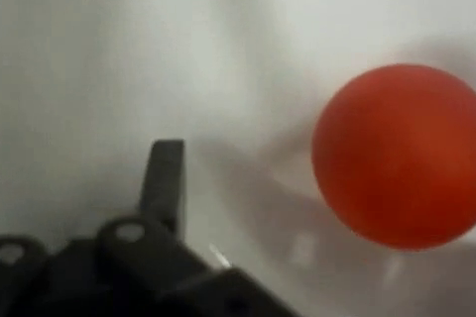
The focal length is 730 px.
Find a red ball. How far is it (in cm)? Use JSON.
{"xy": [409, 155], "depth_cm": 14.7}
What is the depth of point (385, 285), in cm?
18.2
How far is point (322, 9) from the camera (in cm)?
17.2
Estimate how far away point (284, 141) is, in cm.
18.0
